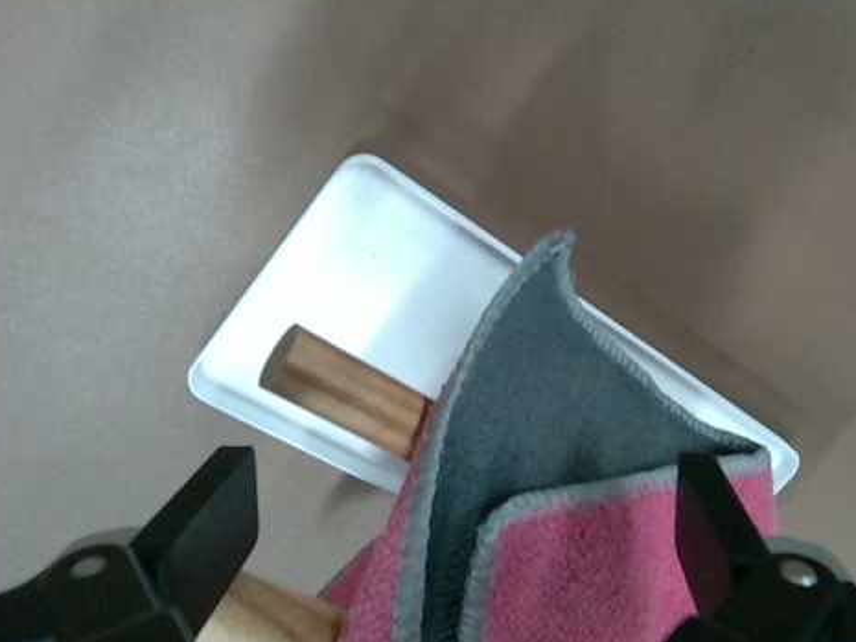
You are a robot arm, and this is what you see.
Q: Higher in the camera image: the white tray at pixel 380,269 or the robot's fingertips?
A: The white tray at pixel 380,269.
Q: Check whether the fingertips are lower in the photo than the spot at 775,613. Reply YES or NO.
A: NO.
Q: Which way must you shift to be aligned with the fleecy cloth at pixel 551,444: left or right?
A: Right.
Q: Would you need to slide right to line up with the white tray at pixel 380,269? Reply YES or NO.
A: NO.
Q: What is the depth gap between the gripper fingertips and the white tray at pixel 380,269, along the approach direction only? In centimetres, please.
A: 9.0 centimetres.
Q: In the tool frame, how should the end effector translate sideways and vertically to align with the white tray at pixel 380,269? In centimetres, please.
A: 3.7 centimetres to the left and 3.8 centimetres up.
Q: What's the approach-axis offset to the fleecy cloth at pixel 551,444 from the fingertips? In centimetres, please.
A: 0.7 centimetres.
